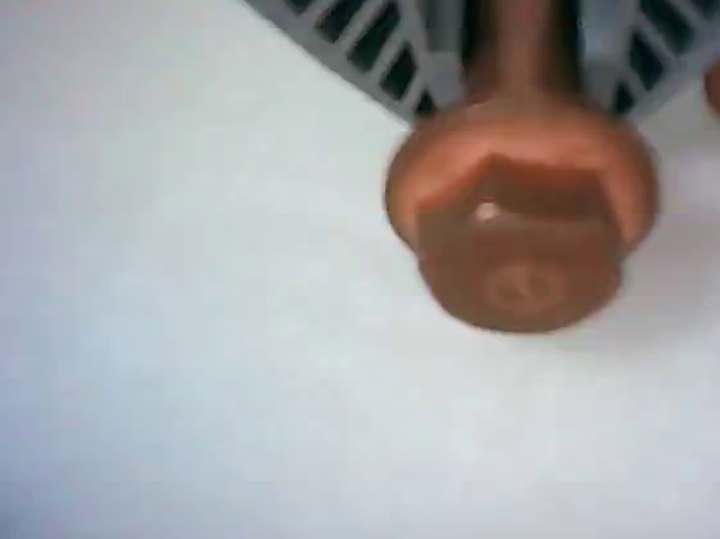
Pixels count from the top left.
Input: Verify: the spot at (613, 318) has smaller depth from the camera than the spot at (348, 507). True or false?
Output: True
Input: How far does the camera sit from the spot at (448, 328)? Reply in plain English.
Output: The depth is 16.3 centimetres.
Input: Need depth of the spot at (296, 360) from the camera. Reply in plain English.
Output: Its depth is about 17.0 centimetres.
